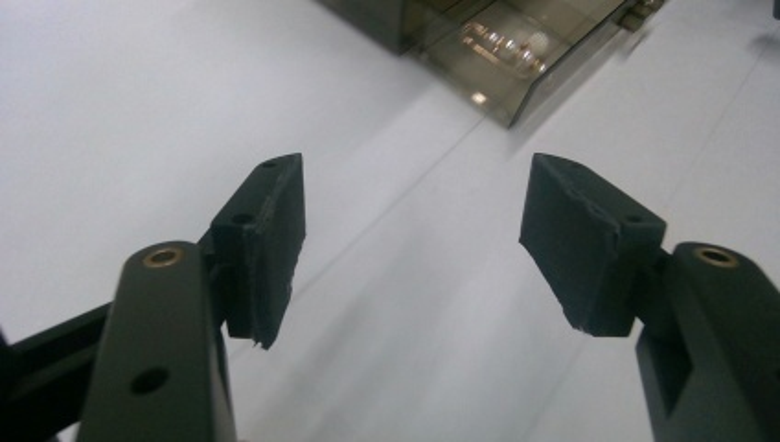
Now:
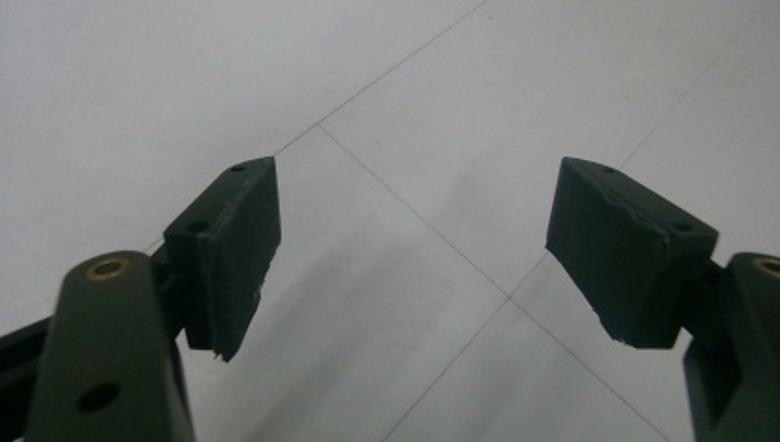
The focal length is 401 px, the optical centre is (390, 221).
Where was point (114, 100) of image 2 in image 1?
[37, 316]
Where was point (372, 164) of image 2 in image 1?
[314, 381]
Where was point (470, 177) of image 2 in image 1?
[415, 389]
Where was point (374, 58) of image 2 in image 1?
[317, 246]
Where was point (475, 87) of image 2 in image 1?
[420, 276]
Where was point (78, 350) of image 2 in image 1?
on the gripper
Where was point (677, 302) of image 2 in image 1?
on the gripper
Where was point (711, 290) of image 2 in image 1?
on the gripper
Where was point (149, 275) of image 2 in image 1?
on the gripper
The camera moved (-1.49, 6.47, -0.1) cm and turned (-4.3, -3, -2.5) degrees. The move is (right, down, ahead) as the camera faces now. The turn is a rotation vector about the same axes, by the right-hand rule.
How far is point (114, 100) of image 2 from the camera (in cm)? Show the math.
In image 1: (37, 316)
Lens distortion: small
With the camera's turn undone = (37, 316) rotated by (4.3, 3, 2.5) degrees = (74, 267)
Shift in y = 267 - 100 = 167 px
Pixels from centre = 267 - 221 = 46 px
Depth = (focal length · move down - pixels from centre · move ahead) / shift = (401 · 6.47 - 46 · (-0.1)) / 167 = (2594.47 - (-4.6)) / 167 = 2599.07 / 167 = 15.6 cm
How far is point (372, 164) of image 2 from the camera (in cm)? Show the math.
In image 1: (314, 381)
Lens distortion: small
With the camera's turn undone = (314, 381) rotated by (4.3, 3, 2.5) degrees = (331, 343)
Shift in y = 343 - 164 = 179 px
Pixels from centre = 343 - 221 = 122 px
Depth = (focal length · move down - pixels from centre · move ahead) / shift = (401 · 6.47 - 122 · (-0.1)) / 179 = (2594.47 - (-12.2)) / 179 = 2606.67 / 179 = 14.6 cm
